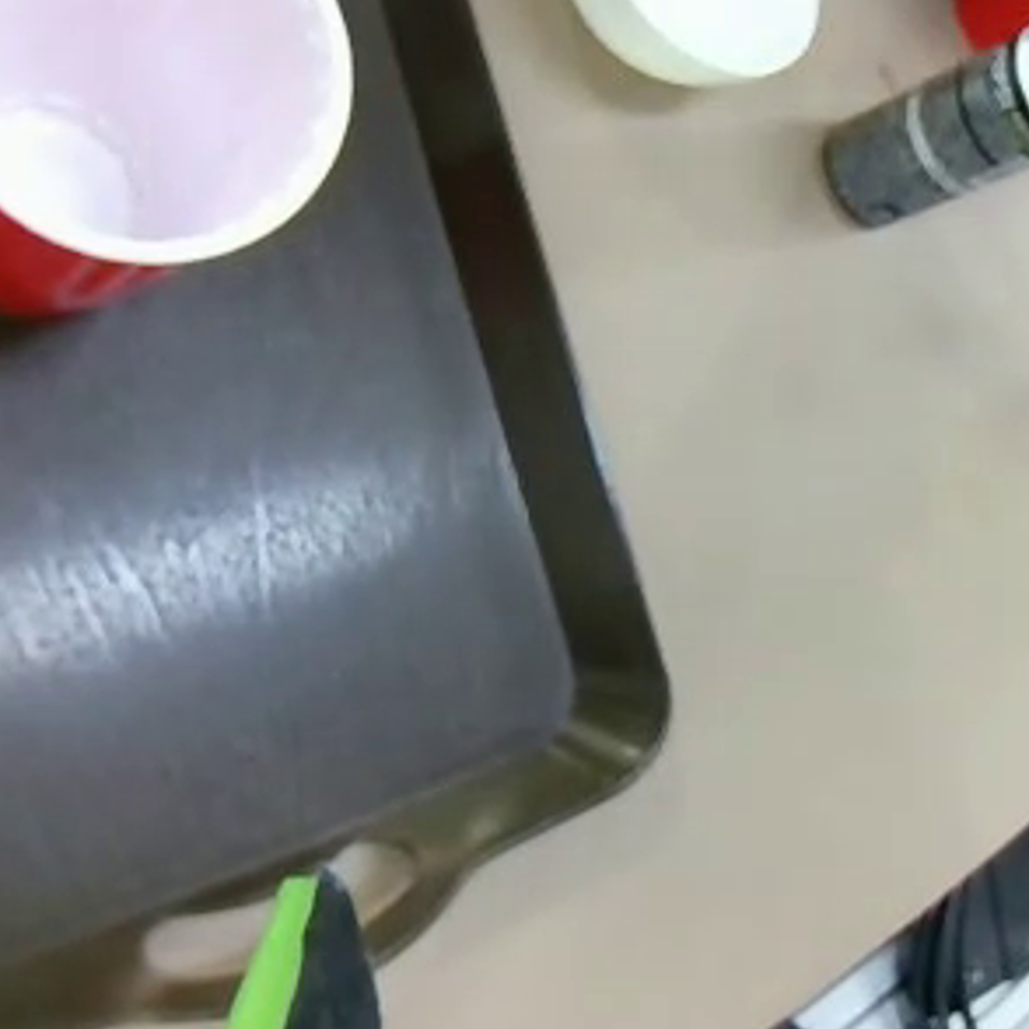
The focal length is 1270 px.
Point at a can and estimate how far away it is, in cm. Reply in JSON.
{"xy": [1009, 110], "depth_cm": 49.2}
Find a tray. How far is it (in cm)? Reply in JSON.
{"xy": [85, 624], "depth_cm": 33.5}
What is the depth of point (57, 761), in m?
0.320
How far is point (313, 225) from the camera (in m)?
0.414
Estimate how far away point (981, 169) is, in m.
0.518
